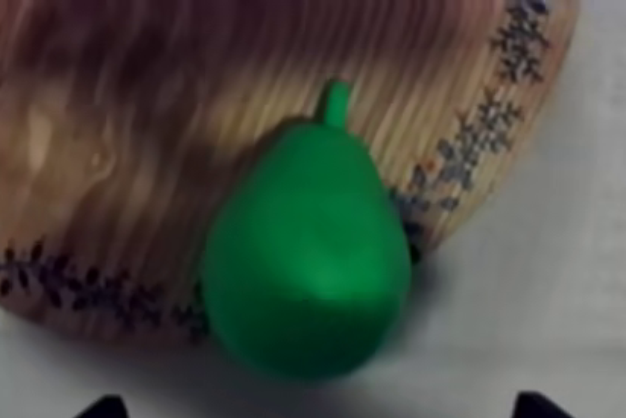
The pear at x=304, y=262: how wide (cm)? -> 5.9
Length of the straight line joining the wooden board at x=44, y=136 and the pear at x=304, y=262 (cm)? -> 11.9
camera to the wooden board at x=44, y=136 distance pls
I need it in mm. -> 191
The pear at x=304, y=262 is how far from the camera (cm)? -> 14.7
